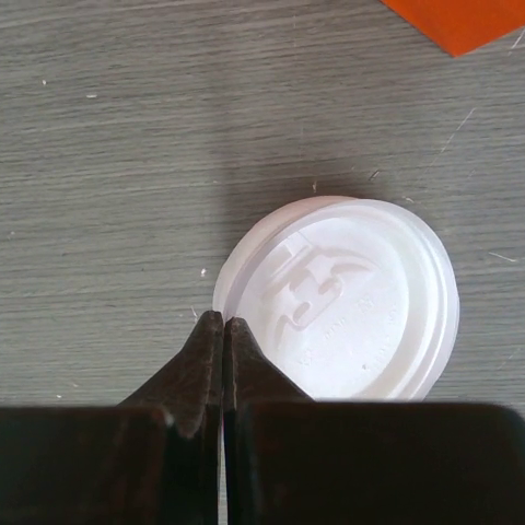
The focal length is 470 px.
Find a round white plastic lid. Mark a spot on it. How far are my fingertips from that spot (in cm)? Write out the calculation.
Where the fingertips would meet: pixel (224, 326), depth ~ 14.9 cm
Round white plastic lid: pixel (337, 278), depth ~ 18.2 cm
Ahead = object depth - fingertip depth = 18.2 - 14.9 = 3.3 cm
Right of the fingertips ~ 4.3 cm
Down from the fingertips ~ -1.4 cm
Straight-line distance = sqrt(ahead**2 + right**2 + down**2) = sqrt(3.3**2 + 4.3**2 + (-1.4)**2) = 5.6 cm
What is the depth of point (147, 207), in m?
0.213
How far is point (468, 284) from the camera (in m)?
0.206
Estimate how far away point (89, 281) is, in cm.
22.6
